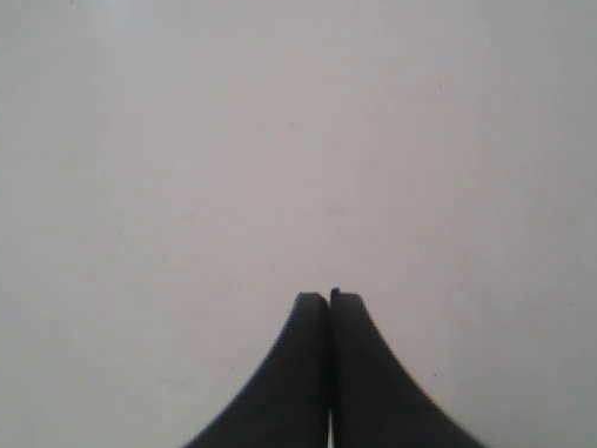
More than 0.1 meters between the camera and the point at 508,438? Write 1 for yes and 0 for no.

1

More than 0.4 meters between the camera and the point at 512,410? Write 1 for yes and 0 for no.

0

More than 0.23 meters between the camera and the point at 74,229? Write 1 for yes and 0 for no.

1

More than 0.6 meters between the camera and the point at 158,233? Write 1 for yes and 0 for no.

0

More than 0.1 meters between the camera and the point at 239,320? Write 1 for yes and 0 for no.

1

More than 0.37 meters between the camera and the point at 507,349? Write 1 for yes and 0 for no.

0

